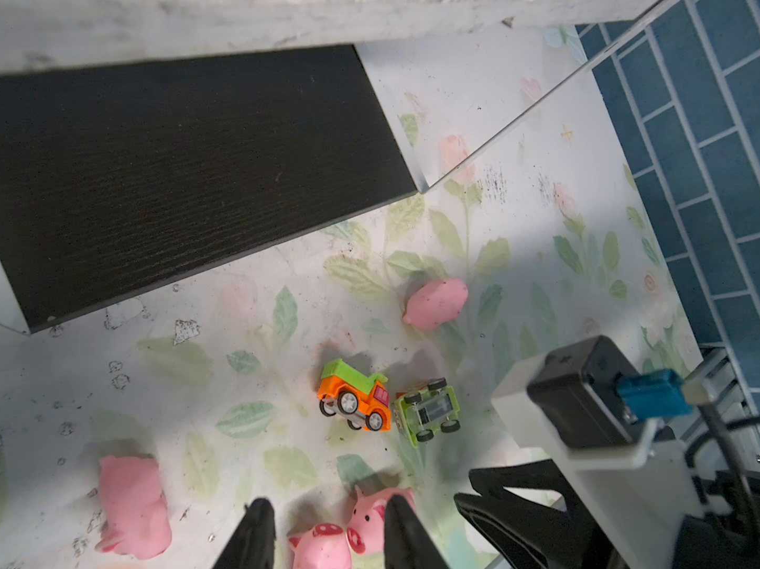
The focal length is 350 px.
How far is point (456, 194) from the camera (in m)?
0.324
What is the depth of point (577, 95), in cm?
45.2
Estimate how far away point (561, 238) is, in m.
0.382
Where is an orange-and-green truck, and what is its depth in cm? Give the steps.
Location: (352, 394)
Edge pixels: (320, 384), (389, 409)
Apparent size = sqrt((389 - 320)**2 + (409 - 384)**2) = 73 px
Real size ~ 4.5 cm
Depth = focal length * real size / apparent size = 350 * 4.5 / 73 = 21.6 cm
